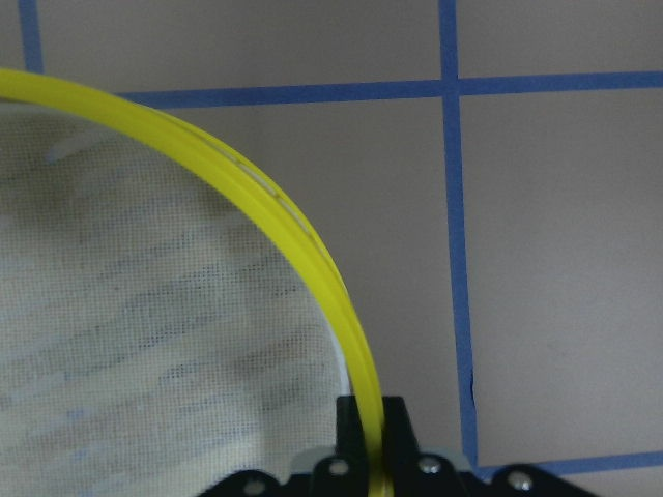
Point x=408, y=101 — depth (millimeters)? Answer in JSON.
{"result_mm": 277}

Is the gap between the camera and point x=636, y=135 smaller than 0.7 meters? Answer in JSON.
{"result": true}

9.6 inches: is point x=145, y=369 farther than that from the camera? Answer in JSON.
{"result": false}

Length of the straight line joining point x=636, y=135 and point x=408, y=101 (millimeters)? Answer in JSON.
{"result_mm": 139}

